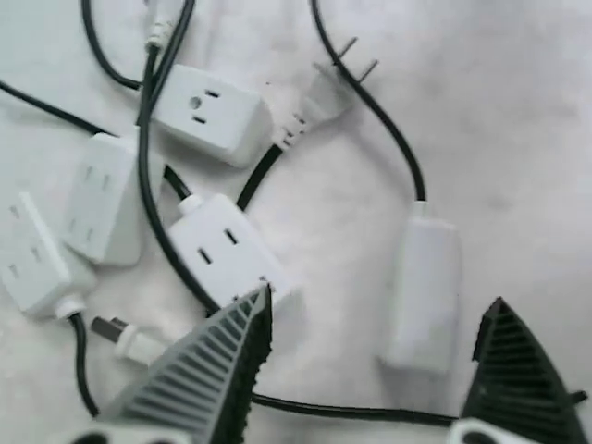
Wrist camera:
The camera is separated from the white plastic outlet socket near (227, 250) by 15 cm.
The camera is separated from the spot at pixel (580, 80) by 14 cm.
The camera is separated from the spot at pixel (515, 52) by 15 cm.
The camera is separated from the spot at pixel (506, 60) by 15 cm.
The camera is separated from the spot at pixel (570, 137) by 14 cm.
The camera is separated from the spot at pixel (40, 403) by 17 cm.
